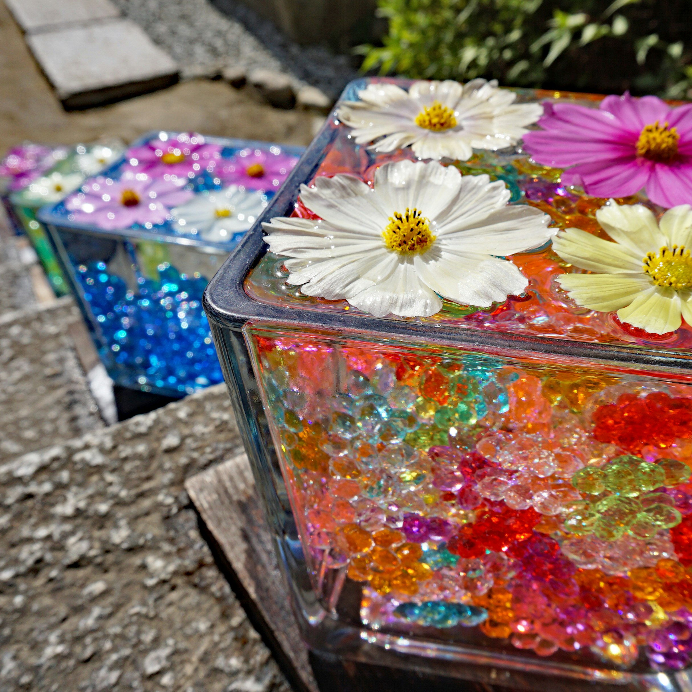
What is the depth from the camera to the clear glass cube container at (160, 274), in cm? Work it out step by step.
Opposite edges: (172, 132), (172, 397)
Actual size across the line of sight ≈ 13.8 cm
Apparent size = 397 - 132 = 265 px
Focal length ≈ 620 px
Depth = focal length * actual size / apparent size = 620 * 13.8 / 265 = 32.3 cm
